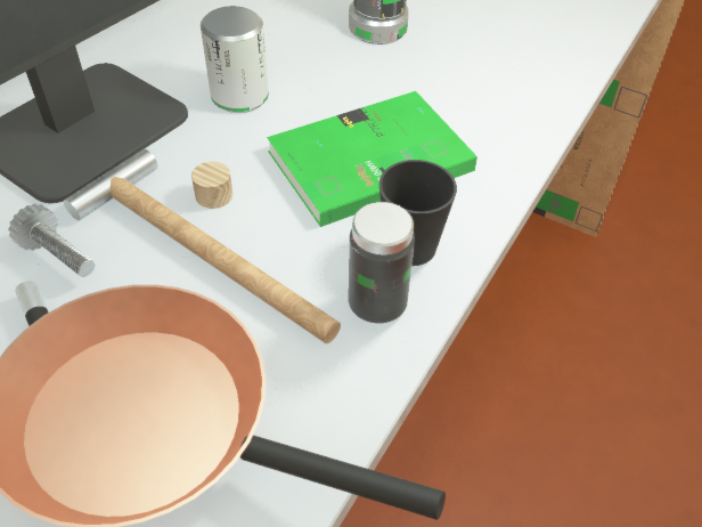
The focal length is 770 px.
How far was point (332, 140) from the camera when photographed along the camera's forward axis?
927 millimetres

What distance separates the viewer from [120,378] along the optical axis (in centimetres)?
72.7

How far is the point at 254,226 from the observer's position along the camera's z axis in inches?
33.99

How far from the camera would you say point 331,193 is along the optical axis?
86.8 cm

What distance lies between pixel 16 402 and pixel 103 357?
0.084 metres

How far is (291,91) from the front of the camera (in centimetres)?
102.4

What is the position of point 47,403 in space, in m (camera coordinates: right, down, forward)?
(-0.274, 0.126, 0.709)

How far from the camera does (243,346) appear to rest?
28.18 inches

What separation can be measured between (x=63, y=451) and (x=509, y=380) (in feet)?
4.008

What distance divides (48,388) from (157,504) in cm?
16.2

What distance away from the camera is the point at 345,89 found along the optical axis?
1030 millimetres

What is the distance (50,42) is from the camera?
0.863 m

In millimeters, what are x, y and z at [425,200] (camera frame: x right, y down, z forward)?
(80, -68, 830)

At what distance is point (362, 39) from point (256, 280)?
47.3 cm

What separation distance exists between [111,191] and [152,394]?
265mm

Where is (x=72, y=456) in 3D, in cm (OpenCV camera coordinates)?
(-23.9, 16.6, 67.4)

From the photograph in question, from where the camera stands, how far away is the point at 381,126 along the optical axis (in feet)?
3.106
